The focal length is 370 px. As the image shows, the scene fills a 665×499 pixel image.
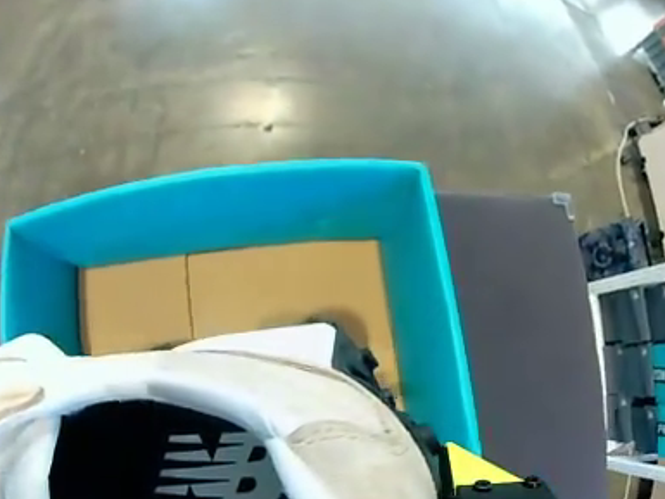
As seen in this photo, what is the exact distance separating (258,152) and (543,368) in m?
1.188

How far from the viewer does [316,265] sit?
0.388 meters

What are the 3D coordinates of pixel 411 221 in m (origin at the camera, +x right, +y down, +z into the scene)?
(0.067, -0.024, 0.306)

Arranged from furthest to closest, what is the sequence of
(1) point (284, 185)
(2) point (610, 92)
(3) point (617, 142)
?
(2) point (610, 92), (3) point (617, 142), (1) point (284, 185)

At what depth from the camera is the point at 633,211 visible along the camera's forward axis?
62.33 inches

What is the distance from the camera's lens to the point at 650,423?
0.833 m

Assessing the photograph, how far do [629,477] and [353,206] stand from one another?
2003mm

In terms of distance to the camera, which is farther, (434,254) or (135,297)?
(135,297)

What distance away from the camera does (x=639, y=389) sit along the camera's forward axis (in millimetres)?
910

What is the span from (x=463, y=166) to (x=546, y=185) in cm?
45.9

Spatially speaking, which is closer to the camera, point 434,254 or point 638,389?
point 434,254

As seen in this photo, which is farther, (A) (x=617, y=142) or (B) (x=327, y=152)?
(A) (x=617, y=142)

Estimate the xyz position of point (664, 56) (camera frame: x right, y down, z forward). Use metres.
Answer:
(2.842, -2.083, 1.988)

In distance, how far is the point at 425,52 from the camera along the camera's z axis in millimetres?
1622

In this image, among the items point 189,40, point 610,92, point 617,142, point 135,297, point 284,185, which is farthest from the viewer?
point 610,92

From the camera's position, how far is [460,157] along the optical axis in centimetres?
144.2

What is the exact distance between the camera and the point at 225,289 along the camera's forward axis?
0.367m

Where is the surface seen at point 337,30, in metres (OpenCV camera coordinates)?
(-0.041, -1.093, 1.581)

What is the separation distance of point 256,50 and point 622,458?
2352mm

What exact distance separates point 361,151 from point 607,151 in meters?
1.552

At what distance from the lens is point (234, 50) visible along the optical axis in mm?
1458

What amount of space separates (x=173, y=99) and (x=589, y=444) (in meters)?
1.703

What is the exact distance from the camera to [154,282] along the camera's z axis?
0.358 metres
